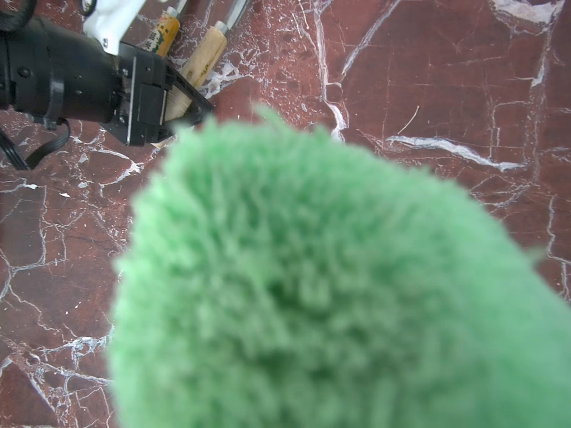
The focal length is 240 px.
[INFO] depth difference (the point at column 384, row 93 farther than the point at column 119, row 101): 78 mm.
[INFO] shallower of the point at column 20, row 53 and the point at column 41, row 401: The point at column 20, row 53.
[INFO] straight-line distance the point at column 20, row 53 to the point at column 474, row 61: 381 mm.
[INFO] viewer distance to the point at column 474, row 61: 257 mm.
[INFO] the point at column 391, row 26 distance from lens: 266 mm.
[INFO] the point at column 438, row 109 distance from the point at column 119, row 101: 303 mm.
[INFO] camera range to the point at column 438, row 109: 259 mm.
